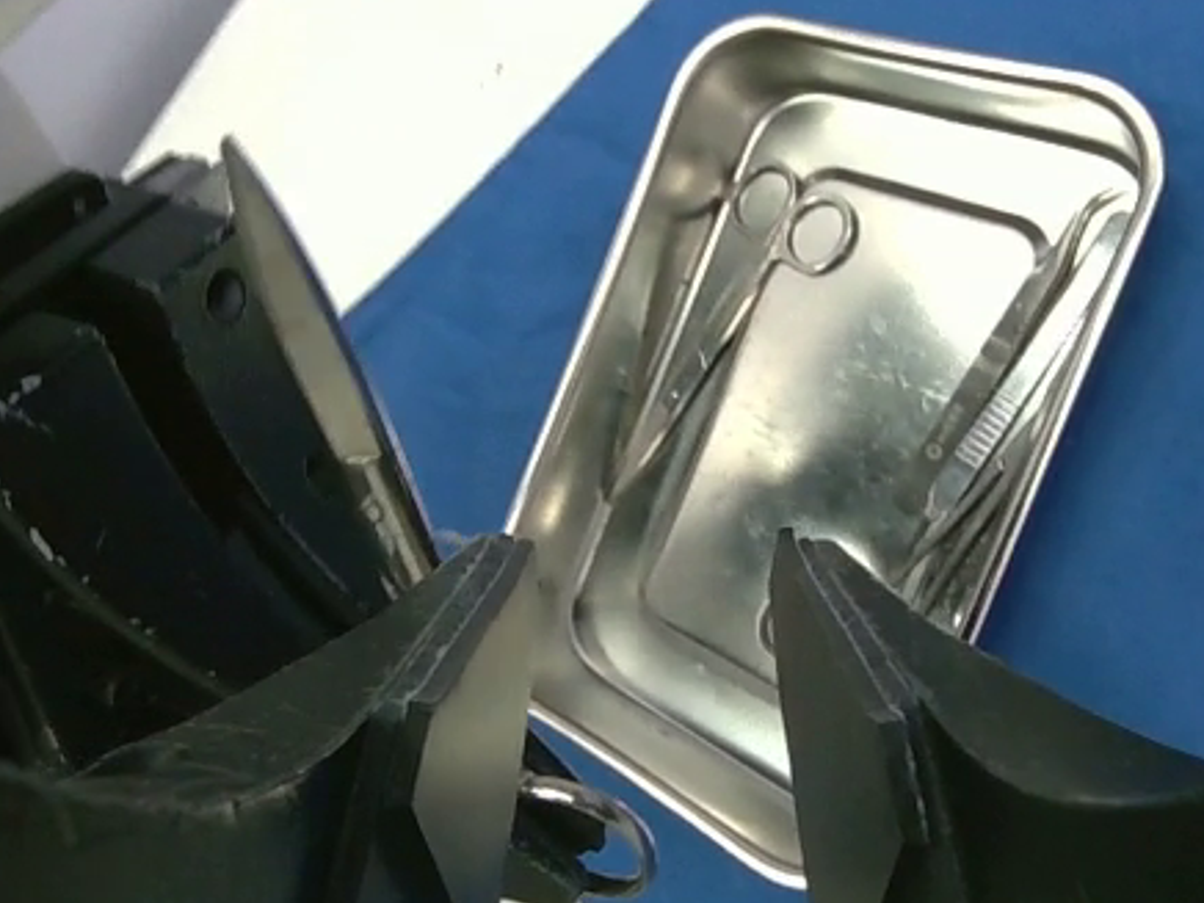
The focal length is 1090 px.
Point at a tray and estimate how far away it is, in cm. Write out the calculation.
Location: (981, 175)
Opposite edges: (649, 791), (952, 52)
Apparent size = sqrt((952 - 649)^2 + (791 - 52)^2) = 799 px
Physical size: about 23.6 cm
Distance = focal length * physical size / apparent size = 1090 * 23.6 / 799 = 32.2 cm
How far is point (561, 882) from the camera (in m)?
0.176
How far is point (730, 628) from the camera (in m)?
0.369
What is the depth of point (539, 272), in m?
0.432
